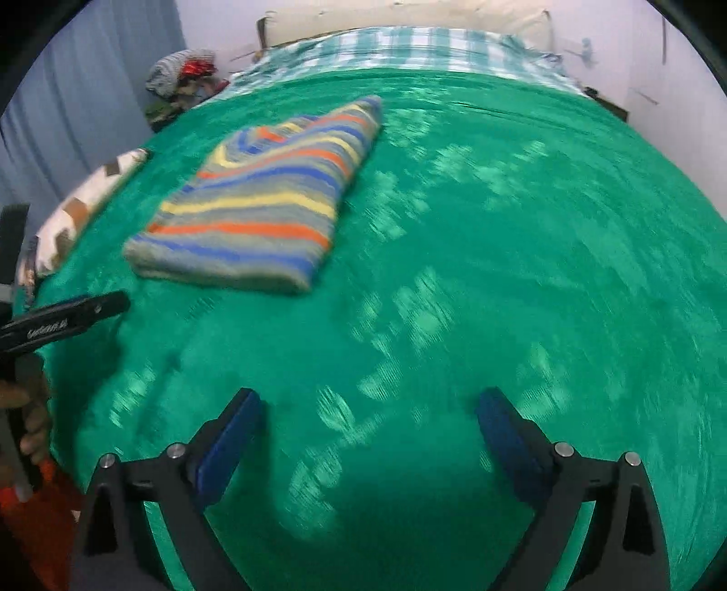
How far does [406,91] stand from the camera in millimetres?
392

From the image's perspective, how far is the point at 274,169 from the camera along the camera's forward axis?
0.186 m

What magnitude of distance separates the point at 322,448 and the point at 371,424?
0.024m

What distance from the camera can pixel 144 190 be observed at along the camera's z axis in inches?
12.44

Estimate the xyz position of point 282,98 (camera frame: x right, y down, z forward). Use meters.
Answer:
(-0.198, -0.493, 0.492)

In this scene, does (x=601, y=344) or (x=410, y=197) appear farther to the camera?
(x=410, y=197)

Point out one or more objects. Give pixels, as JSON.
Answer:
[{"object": "green-and-white checked sheet", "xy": [409, 46]}]

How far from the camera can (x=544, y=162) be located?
215 millimetres

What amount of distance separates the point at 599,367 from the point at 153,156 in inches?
33.35

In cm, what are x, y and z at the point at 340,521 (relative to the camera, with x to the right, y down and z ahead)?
(-1.1, 8.6, 9.2)

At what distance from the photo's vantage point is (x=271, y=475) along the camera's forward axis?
4.12 inches

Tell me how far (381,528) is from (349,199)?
8.10 inches

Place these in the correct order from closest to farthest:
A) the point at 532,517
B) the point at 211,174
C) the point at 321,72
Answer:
the point at 532,517 → the point at 211,174 → the point at 321,72

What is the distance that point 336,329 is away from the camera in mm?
142

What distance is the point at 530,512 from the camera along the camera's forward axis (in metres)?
0.082

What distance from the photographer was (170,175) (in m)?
0.316

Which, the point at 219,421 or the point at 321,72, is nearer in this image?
the point at 219,421

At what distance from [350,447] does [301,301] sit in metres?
0.083
